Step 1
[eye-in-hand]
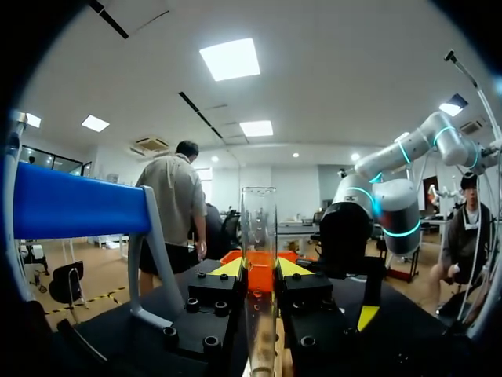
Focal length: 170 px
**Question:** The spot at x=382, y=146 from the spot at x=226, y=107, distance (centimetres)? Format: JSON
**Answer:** {"value_cm": 407}

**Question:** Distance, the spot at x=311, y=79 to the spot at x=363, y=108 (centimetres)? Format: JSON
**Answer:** {"value_cm": 119}

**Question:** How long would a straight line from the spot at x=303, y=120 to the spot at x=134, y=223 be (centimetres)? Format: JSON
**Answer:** {"value_cm": 324}

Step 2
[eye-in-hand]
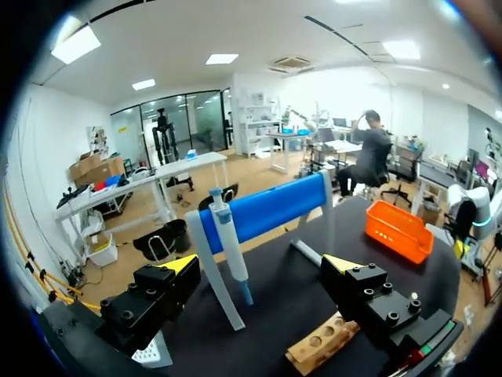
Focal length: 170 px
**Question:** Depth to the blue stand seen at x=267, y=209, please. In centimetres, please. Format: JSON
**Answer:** {"value_cm": 28}

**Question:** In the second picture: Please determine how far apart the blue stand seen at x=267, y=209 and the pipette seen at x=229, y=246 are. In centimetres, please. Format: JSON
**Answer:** {"value_cm": 9}

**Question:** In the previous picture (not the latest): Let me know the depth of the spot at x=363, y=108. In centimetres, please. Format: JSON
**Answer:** {"value_cm": 217}

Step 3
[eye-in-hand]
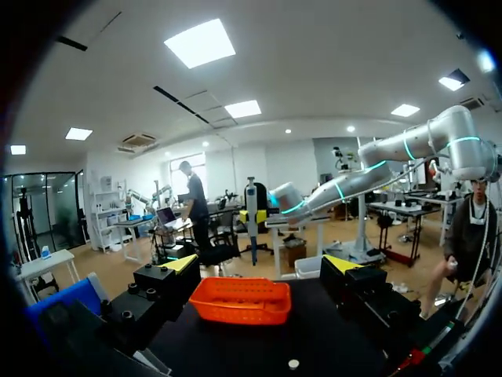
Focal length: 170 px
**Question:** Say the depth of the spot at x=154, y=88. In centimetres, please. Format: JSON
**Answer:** {"value_cm": 155}

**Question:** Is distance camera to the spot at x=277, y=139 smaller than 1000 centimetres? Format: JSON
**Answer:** {"value": true}

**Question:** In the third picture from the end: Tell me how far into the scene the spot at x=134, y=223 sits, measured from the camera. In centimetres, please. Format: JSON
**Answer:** {"value_cm": 18}

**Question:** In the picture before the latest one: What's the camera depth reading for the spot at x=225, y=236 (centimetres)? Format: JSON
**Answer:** {"value_cm": 22}

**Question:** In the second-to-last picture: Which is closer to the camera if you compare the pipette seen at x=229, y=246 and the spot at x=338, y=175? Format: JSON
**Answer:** {"value": "pipette seen at x=229, y=246"}

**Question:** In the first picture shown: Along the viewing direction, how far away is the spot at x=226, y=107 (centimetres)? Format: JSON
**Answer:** {"value_cm": 242}

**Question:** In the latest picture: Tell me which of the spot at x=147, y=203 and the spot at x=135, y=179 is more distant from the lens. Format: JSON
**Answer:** {"value": "spot at x=135, y=179"}

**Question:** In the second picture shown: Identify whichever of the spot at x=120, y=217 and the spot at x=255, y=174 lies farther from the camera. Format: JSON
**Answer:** {"value": "spot at x=255, y=174"}

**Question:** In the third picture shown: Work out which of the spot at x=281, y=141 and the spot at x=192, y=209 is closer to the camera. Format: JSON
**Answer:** {"value": "spot at x=192, y=209"}

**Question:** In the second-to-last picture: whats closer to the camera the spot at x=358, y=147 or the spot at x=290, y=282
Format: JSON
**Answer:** {"value": "spot at x=290, y=282"}

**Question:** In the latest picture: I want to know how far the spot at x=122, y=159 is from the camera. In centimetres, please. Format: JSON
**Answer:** {"value_cm": 366}

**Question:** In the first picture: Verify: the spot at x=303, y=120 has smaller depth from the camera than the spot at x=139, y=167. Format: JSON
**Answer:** {"value": true}

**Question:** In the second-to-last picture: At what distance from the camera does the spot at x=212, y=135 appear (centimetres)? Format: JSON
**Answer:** {"value_cm": 544}

